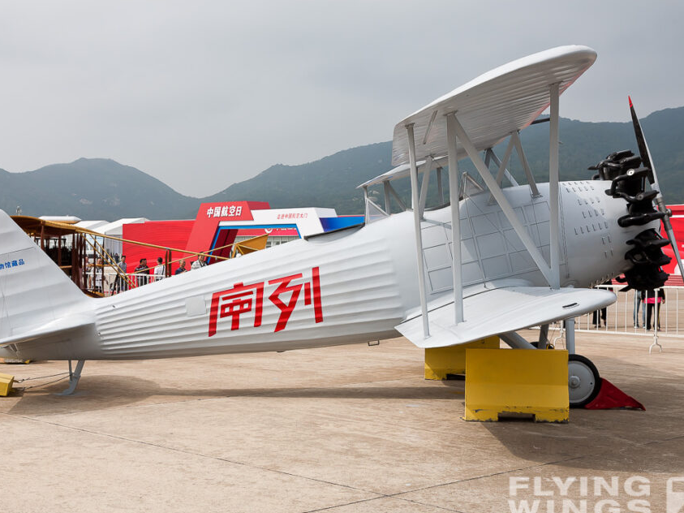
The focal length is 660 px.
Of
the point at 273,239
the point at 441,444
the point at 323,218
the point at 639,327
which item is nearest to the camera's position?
the point at 441,444

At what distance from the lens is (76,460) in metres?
4.98

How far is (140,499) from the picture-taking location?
4087 mm

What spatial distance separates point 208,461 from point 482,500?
2.09 metres

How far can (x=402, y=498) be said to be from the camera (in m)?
4.17

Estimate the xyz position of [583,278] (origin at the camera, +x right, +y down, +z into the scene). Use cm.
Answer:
(280, 26, 773)

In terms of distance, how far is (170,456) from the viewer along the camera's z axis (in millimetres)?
5138

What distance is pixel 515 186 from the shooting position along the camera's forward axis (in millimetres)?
8199

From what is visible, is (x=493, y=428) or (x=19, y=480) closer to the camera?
(x=19, y=480)

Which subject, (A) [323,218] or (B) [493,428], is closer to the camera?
(B) [493,428]

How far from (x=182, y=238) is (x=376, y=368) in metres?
38.0

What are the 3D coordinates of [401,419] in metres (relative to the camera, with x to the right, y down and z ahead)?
(0.60, 1.65, 6.65)

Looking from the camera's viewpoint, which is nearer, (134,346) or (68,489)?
(68,489)

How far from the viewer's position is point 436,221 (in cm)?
773

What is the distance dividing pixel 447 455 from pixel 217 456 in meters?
1.84

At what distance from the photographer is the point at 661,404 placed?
7.52m

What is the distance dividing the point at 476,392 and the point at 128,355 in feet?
13.3

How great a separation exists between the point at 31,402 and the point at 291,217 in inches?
1325

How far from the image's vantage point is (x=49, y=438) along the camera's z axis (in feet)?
18.6

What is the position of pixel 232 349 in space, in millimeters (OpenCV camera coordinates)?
(-1296, 1099, 7699)

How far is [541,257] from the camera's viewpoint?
6.59m

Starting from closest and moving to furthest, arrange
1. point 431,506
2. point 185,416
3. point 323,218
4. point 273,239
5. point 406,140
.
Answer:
point 431,506
point 185,416
point 406,140
point 323,218
point 273,239

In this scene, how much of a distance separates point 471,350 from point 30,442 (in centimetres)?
410
